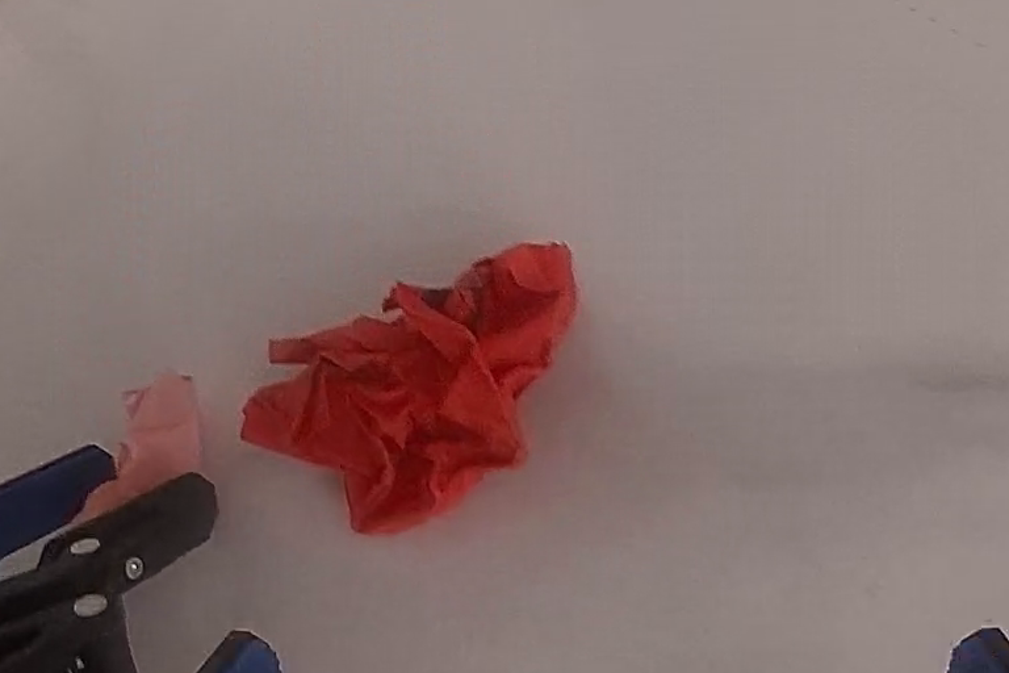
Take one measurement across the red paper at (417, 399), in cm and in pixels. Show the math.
True size ≈ 6.8 cm
Opposite edges: (294, 456), (567, 330)
Size in pixels = sqrt((567 - 294)^2 + (456 - 330)^2) = 301 px
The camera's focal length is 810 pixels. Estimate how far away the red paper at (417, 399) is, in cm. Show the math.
Depth = focal length * true size / size in pixels = 810 * 6.8 / 301 = 18.3 cm
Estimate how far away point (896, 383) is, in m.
0.181
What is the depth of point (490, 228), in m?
0.215
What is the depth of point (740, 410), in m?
0.185
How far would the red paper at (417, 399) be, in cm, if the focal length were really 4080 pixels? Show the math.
Depth = focal length * true size / size in pixels = 4080 * 6.8 / 301 = 92.2 cm
